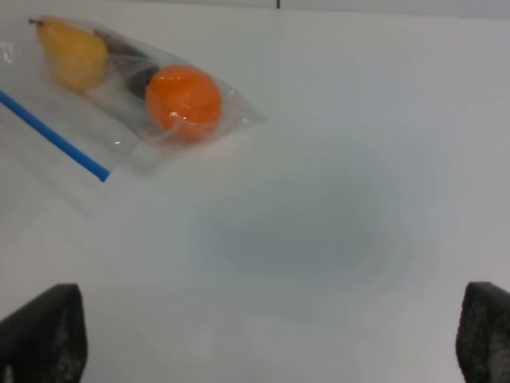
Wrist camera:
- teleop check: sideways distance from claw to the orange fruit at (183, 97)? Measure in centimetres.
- 7 cm to the left
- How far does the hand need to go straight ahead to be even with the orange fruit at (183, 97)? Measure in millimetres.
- 381 mm
